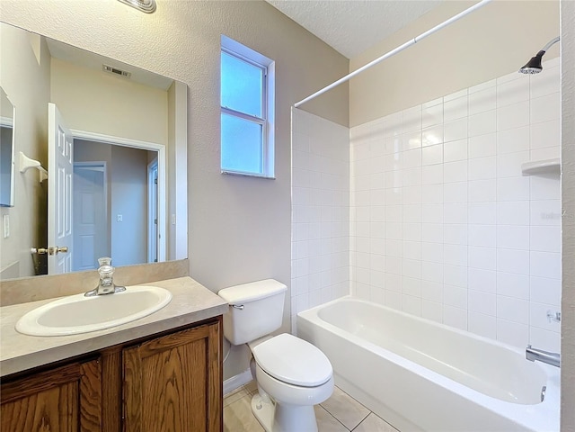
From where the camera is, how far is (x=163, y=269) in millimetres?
1370

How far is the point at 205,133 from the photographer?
1529 millimetres

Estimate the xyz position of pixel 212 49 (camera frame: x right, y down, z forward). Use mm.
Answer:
(-468, -1033, 1556)

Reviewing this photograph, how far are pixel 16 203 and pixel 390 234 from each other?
7.53ft

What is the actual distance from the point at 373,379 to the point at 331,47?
2.62 meters

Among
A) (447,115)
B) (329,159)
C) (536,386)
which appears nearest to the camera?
(536,386)

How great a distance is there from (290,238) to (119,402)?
4.54 feet

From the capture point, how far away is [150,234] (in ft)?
4.50

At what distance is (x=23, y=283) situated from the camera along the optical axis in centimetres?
102

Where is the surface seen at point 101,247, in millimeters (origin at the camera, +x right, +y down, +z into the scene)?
(-913, 152, 1223)

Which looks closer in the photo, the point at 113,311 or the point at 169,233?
the point at 113,311

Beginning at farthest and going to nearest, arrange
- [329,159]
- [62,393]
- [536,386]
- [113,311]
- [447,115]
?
[329,159] > [447,115] > [536,386] > [113,311] > [62,393]

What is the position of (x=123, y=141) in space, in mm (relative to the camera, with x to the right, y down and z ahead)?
(-849, -384, 1293)

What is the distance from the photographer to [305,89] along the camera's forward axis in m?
2.07

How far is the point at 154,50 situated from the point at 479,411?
2355 millimetres

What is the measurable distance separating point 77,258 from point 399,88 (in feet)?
8.11

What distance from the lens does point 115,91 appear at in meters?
1.26

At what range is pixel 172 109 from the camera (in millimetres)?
1413

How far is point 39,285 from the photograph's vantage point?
105 cm

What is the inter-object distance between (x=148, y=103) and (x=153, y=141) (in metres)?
0.20

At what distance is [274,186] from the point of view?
74.0 inches

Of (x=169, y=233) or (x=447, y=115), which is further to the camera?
(x=447, y=115)

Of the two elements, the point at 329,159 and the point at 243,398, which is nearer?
the point at 243,398
